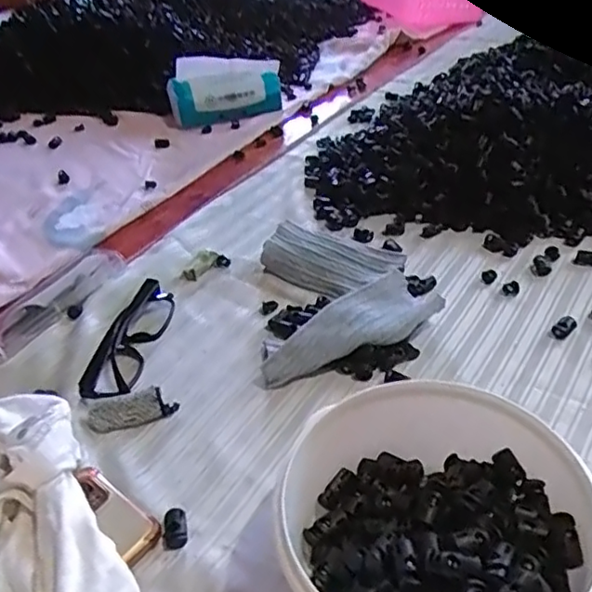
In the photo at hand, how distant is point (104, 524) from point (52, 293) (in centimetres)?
27.1

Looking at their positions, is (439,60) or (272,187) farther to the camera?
(439,60)

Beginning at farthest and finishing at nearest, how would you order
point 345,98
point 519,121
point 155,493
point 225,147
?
point 345,98 → point 225,147 → point 519,121 → point 155,493

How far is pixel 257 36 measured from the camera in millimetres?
1152

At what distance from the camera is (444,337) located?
0.515 meters

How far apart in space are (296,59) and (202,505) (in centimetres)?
92.0

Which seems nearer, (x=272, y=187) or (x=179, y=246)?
(x=179, y=246)

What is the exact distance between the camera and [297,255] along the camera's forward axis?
23.41 inches

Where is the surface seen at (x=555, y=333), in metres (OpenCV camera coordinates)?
(0.213, 0.031, 0.507)

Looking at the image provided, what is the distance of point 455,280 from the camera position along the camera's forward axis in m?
0.573

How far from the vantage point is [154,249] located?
669 mm

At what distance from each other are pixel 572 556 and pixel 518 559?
2.8cm

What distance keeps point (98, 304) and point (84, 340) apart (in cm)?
4.7

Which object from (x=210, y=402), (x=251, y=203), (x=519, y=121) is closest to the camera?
(x=210, y=402)

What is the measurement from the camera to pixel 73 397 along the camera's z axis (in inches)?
19.41

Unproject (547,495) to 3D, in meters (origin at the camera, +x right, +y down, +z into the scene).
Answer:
(0.144, 0.114, 0.352)

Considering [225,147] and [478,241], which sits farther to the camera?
[225,147]

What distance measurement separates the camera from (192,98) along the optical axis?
92.0cm

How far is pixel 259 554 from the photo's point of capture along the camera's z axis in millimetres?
380

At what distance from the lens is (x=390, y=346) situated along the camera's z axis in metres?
0.495

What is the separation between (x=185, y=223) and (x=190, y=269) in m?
0.121

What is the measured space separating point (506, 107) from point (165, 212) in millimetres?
414

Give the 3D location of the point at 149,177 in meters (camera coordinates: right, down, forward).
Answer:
(-0.197, -0.159, 0.826)
